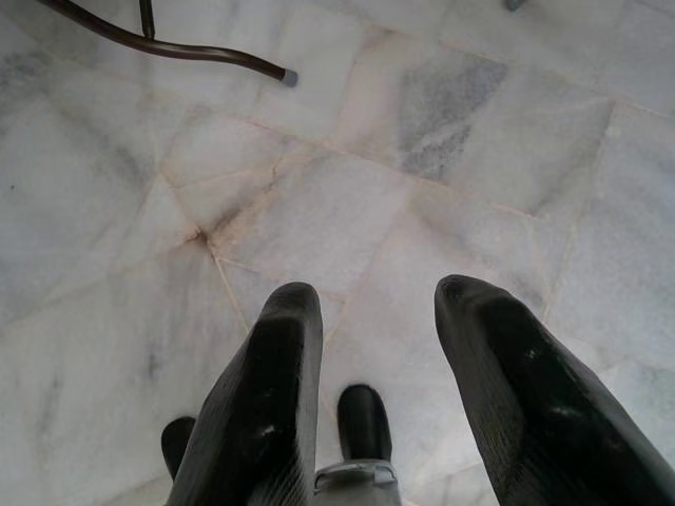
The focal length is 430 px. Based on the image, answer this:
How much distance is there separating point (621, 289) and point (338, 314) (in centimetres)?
43.3

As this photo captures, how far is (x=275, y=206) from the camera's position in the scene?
2.349ft

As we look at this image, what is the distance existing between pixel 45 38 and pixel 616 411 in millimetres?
1130

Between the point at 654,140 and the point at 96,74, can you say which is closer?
the point at 654,140

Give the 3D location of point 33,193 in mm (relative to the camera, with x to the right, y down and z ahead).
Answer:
(-556, -94, 785)

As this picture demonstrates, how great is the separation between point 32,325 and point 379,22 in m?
0.803

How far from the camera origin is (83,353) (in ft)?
2.250

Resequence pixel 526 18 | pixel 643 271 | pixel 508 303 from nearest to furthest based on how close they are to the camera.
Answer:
pixel 508 303 → pixel 643 271 → pixel 526 18

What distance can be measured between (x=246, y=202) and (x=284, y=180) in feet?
0.243

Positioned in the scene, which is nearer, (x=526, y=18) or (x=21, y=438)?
(x=21, y=438)

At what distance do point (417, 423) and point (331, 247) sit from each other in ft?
0.965

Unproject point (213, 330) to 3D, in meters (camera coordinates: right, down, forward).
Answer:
(-0.194, 0.135, 0.675)

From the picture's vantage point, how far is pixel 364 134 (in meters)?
0.735

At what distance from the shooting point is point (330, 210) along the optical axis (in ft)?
2.317

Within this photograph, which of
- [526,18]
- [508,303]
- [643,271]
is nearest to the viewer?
[508,303]

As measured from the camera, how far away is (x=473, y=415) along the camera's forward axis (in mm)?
84

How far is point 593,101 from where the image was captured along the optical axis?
721mm

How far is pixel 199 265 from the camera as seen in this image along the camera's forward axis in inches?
27.66

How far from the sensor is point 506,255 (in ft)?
2.187

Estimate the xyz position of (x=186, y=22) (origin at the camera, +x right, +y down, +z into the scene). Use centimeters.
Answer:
(-29.5, -43.8, 84.1)

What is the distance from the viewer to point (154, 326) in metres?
0.685

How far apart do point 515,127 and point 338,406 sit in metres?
0.537

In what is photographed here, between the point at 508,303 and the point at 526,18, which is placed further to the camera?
the point at 526,18
